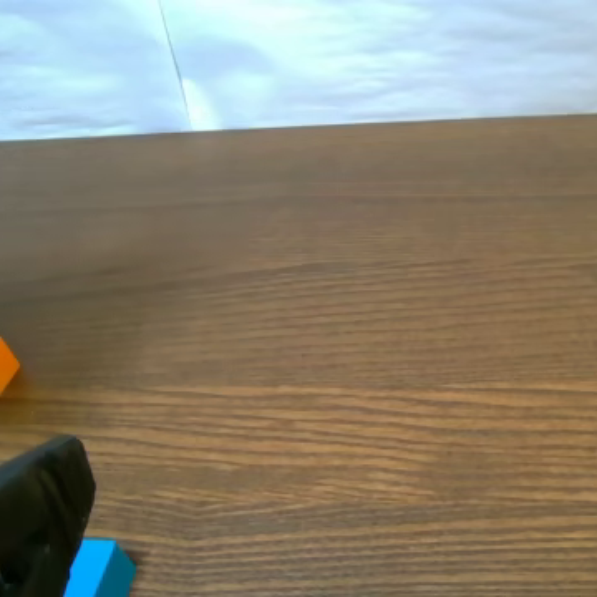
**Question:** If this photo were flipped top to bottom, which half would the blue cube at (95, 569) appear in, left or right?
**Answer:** Left

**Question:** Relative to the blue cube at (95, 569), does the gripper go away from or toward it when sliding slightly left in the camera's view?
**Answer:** Toward

